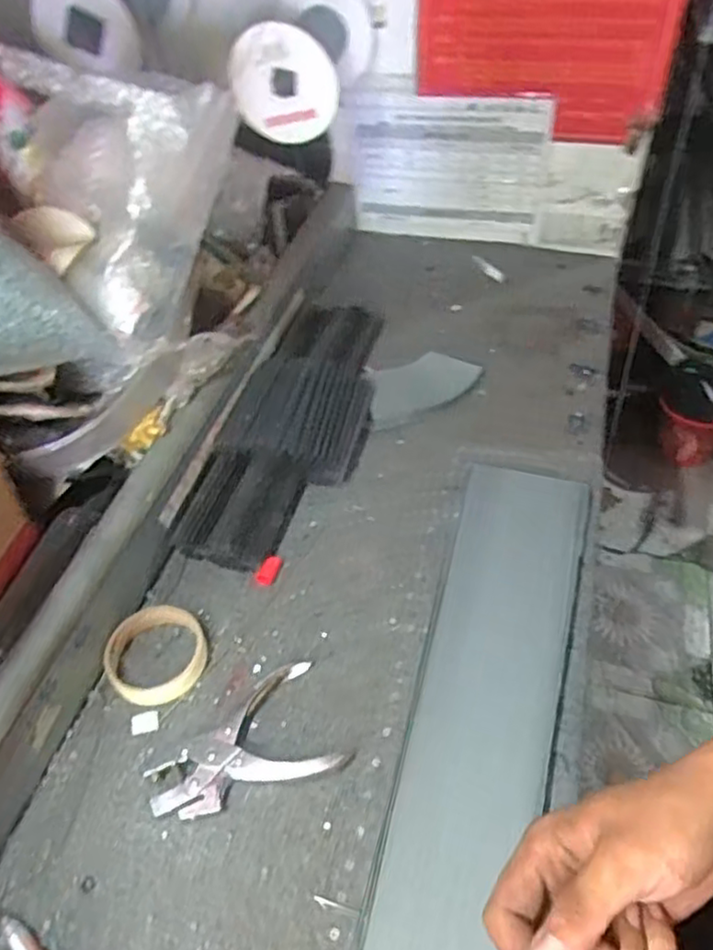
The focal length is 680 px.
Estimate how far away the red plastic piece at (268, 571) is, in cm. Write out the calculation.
Opposite edges: (279, 556), (259, 585)
Physical size across the view ≈ 3.5 cm
Size in pixels = √((279 - 259)² + (585 - 556)²) = 35 px
Depth = focal length × physical size / size in pixels = 680 × 3.5 / 35 = 68.0 cm
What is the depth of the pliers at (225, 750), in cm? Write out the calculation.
Opposite edges: (160, 817), (336, 753)
Physical size across the view ≈ 15.1 cm
Size in pixels = √((336 - 160)² + (817 - 753)²) = 187 px
Depth = focal length × physical size / size in pixels = 680 × 15.1 / 187 = 54.9 cm
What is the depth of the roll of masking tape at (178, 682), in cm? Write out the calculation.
Opposite edges: (102, 657), (208, 657)
Physical size across the view ≈ 9.5 cm
Size in pixels = 208 - 102 = 106 px
Depth = focal length × physical size / size in pixels = 680 × 9.5 / 106 = 60.9 cm
